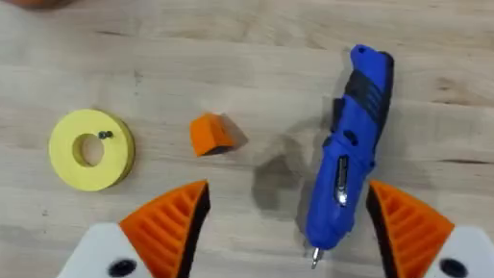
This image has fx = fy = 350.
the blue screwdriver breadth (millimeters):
54
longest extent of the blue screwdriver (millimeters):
204
